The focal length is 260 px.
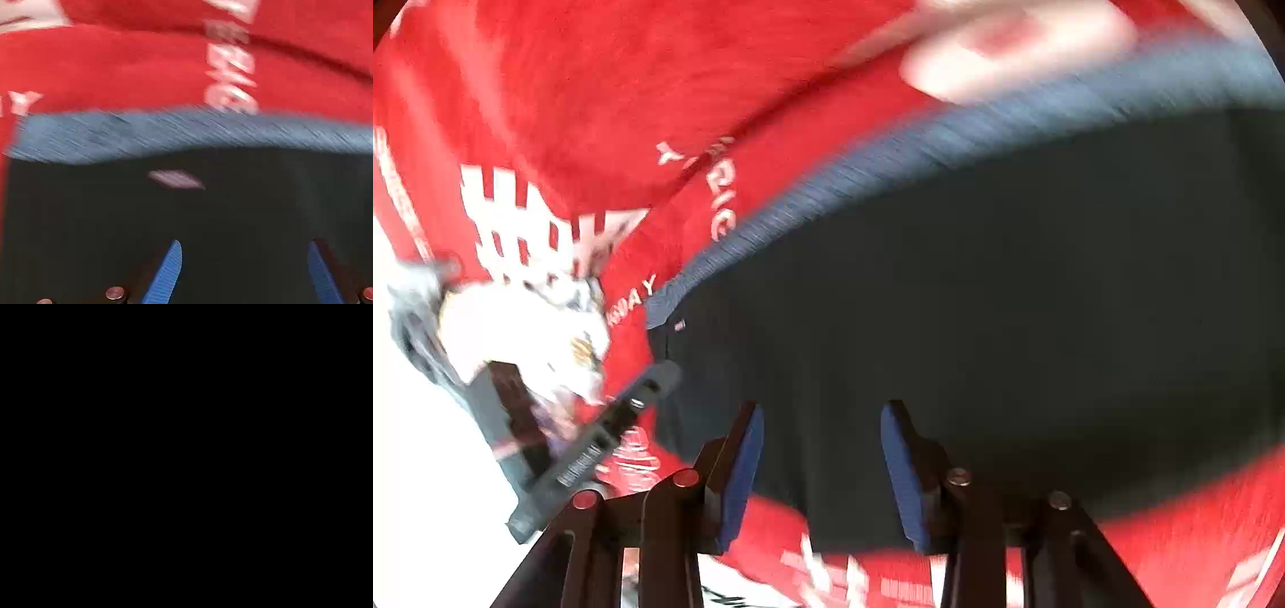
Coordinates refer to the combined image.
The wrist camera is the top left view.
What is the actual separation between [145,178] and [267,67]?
6.21 inches

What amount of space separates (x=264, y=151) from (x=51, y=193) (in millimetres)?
156

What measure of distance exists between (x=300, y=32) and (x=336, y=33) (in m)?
0.035

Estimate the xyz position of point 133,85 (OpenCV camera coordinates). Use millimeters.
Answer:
(-50, -60, 229)

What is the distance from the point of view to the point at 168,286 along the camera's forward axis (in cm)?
9.6

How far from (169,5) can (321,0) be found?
5.64 inches

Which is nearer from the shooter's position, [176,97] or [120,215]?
[120,215]

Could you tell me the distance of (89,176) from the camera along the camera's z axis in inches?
6.78

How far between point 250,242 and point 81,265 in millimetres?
114

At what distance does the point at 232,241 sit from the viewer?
14.9 centimetres

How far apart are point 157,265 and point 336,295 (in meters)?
0.068

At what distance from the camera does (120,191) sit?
167 mm

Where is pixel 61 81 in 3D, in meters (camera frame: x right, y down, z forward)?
(-0.125, -0.069, 0.227)

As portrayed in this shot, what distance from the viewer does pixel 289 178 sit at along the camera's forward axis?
0.161m

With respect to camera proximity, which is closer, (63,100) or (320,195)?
(320,195)

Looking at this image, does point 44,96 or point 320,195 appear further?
point 44,96

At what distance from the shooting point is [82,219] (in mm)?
162

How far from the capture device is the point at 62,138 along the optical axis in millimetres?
185

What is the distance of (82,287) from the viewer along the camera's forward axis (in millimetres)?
145

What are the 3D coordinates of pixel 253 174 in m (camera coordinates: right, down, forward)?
(0.043, 0.014, 0.162)

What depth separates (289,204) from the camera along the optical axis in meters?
0.155
